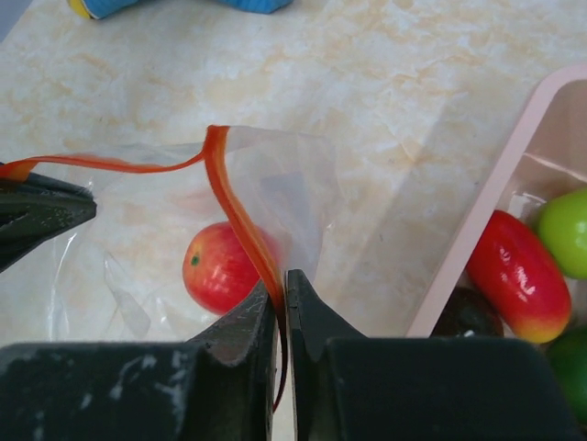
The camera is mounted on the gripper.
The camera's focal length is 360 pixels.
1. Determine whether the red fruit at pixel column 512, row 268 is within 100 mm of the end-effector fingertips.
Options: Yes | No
No
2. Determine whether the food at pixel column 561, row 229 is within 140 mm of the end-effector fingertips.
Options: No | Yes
No
